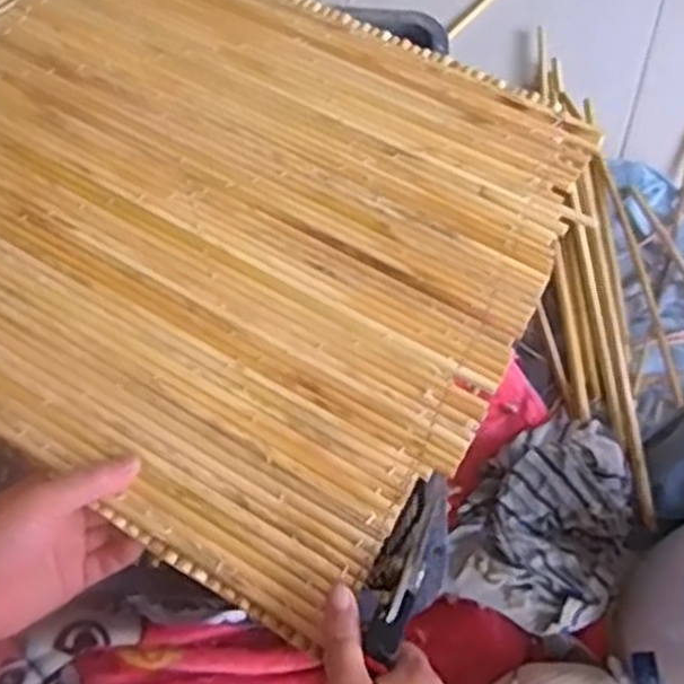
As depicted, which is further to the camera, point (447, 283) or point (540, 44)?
point (540, 44)

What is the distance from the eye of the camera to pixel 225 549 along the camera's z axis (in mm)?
493

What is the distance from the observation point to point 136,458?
0.505m

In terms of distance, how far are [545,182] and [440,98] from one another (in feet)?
0.358

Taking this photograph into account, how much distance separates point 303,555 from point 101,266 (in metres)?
0.235

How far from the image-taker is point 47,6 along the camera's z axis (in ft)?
2.187

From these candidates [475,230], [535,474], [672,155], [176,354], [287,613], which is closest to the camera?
[287,613]

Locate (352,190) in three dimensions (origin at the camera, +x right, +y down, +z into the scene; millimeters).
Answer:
(8, -113, 614)

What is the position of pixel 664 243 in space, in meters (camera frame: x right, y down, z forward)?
(0.362, -0.113, 0.960)

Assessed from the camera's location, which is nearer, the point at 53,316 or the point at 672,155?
the point at 53,316

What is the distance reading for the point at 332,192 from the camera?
0.611 meters

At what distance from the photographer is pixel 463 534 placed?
2.707 feet

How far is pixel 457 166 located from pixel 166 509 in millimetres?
328

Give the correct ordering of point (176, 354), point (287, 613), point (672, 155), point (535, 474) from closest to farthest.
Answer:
point (287, 613)
point (176, 354)
point (535, 474)
point (672, 155)

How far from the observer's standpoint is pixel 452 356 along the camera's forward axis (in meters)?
0.562

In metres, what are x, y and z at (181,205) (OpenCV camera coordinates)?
(-0.118, -0.099, 0.596)

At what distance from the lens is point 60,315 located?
54.4 cm

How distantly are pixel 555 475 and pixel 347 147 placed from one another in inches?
14.52

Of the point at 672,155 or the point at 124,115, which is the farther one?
the point at 672,155

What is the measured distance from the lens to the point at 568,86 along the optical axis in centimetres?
105.0

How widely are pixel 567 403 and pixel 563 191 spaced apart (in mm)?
296

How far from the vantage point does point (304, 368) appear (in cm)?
54.9

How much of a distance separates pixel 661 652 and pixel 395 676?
370mm
